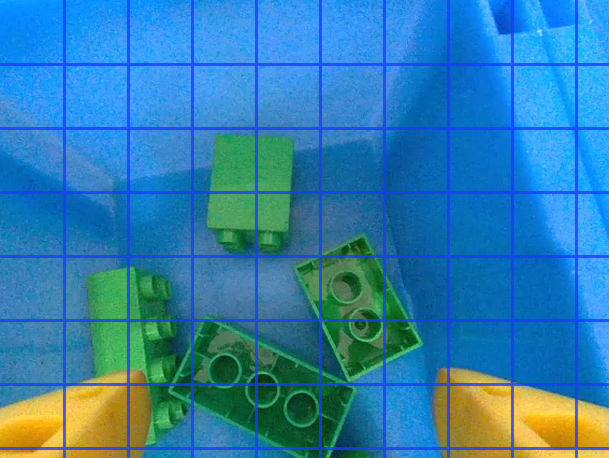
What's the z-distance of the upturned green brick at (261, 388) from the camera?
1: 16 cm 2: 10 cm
1
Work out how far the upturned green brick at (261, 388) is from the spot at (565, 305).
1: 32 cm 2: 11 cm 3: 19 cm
2
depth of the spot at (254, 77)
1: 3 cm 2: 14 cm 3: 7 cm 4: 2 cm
2
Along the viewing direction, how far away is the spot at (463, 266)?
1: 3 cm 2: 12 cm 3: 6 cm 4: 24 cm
2
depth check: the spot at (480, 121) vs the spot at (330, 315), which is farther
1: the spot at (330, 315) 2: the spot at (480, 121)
1
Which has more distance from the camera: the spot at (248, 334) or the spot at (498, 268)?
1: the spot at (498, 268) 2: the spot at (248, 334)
2
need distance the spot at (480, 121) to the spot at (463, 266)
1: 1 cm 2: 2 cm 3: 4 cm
3
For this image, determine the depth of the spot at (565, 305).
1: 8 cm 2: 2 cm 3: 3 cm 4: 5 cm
1
